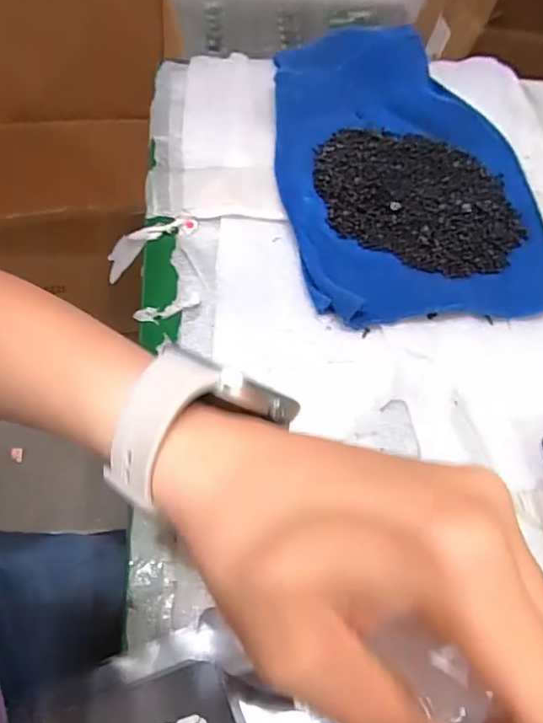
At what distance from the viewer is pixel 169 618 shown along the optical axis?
210 millimetres

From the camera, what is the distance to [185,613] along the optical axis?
0.694 feet

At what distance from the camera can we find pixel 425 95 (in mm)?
417

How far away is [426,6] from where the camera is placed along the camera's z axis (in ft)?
5.052

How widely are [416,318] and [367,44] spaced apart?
211 millimetres

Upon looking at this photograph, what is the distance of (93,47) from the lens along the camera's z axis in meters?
1.072

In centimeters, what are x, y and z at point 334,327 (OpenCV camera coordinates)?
(3.3, -1.2, 31.7)

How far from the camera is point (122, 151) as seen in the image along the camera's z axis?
1.243m

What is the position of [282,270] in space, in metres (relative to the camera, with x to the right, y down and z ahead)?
(0.003, -0.047, 0.338)

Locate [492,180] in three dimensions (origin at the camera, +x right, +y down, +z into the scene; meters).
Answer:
(0.141, -0.108, 0.389)

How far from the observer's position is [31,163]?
1.206 metres

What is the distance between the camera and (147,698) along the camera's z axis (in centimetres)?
18.4

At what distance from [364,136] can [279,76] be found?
9.2 centimetres

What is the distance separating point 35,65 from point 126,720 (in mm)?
1199

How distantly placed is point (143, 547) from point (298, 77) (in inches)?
14.09

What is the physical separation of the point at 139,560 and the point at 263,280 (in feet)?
0.609

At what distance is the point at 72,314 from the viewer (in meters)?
0.232
